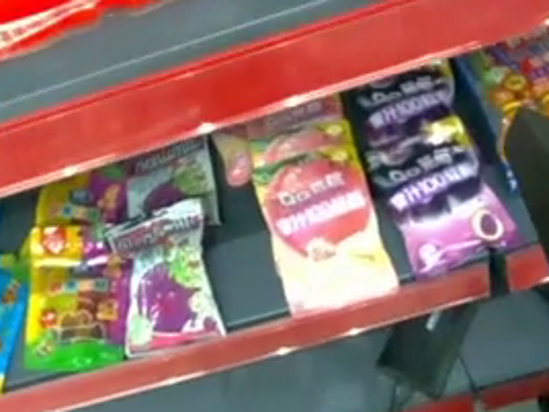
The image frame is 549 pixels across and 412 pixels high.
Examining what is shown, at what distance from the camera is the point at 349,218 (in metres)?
0.707

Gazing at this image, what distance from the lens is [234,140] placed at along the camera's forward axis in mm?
780

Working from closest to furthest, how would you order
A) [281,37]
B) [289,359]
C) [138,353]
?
[281,37]
[138,353]
[289,359]

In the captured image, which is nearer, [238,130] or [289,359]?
[238,130]

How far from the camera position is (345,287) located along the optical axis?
2.278ft

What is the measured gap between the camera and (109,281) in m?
0.717

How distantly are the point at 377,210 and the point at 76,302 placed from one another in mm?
335

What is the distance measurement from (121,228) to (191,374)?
0.569ft

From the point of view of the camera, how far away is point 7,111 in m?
0.337

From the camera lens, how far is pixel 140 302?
27.61 inches

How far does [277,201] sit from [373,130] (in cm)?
14.2

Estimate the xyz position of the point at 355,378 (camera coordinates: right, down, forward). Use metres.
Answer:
(0.118, 0.255, 1.032)

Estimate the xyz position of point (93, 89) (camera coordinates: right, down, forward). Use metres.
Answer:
(-0.094, -0.060, 0.338)

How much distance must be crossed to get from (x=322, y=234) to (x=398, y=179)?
4.04 inches

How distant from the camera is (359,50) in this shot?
1.135 ft

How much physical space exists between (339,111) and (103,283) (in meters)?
0.325

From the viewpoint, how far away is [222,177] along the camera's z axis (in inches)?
30.40

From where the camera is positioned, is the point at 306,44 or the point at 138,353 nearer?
the point at 306,44

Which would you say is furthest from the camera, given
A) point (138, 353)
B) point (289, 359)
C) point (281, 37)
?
point (289, 359)

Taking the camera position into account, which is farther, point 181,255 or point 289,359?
point 289,359

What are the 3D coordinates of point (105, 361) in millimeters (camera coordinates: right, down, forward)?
(-174, 161, 688)

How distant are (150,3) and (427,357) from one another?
2.565ft

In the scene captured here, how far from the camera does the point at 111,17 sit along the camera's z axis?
0.354 m
